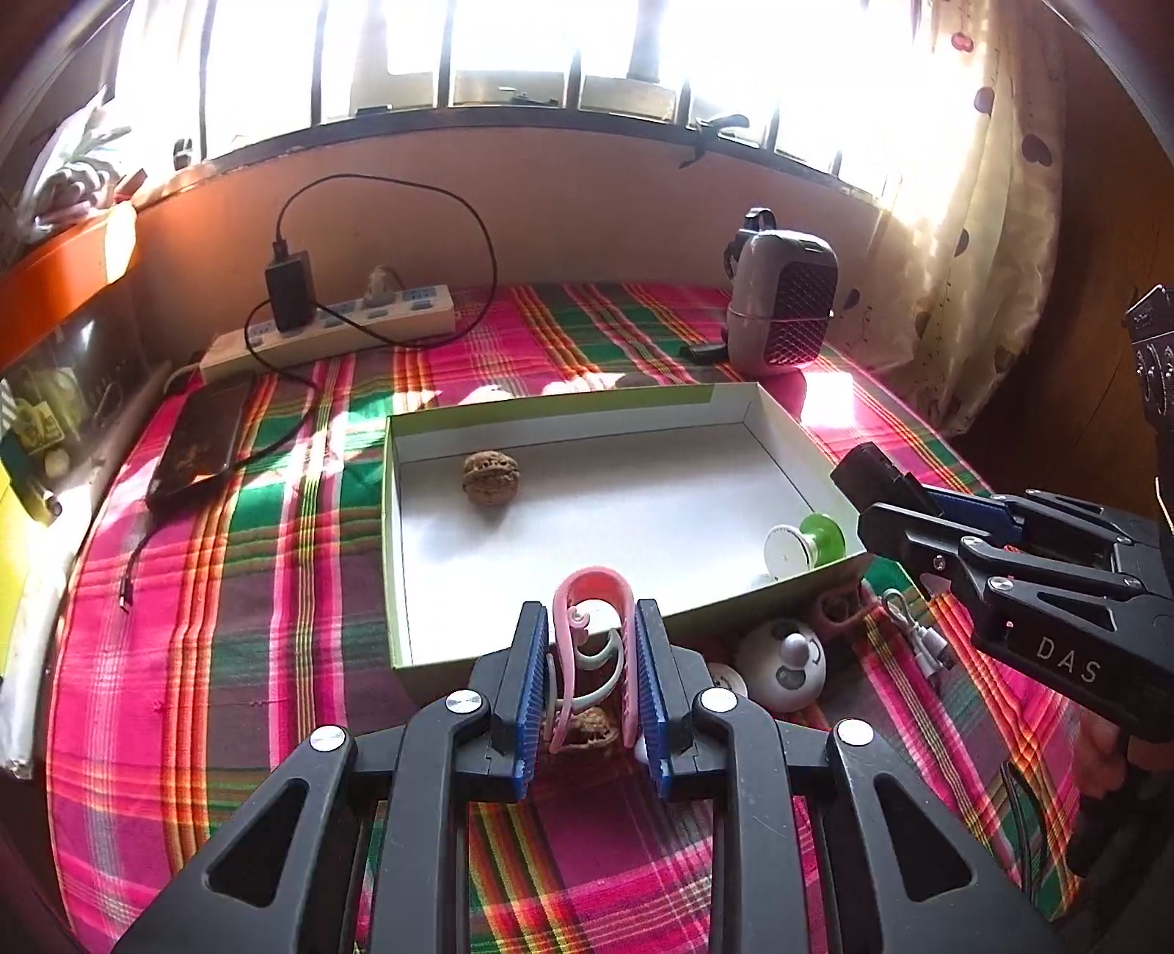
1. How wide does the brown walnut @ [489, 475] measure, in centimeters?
2.8
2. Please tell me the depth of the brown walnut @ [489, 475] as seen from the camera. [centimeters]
22.0
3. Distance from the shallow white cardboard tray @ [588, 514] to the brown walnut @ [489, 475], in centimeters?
5.5
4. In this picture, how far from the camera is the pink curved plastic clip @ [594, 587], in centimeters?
11.7
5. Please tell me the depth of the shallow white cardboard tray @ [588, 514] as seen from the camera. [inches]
9.4
